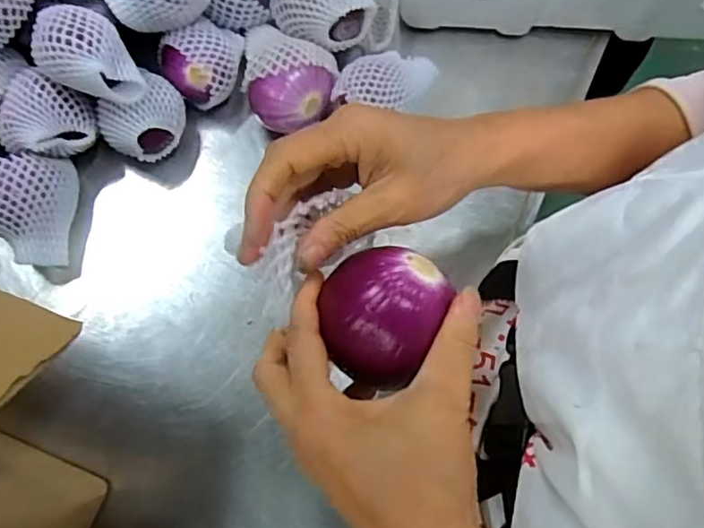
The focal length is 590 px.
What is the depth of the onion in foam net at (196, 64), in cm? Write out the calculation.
Opposite edges: (203, 17), (203, 111)
Real span: about 8.9 cm
Span in the image = 111 - 17 = 94 px
Distance from the camera = focal length * real span / span in the image = 590 * 8.9 / 94 = 55.9 cm
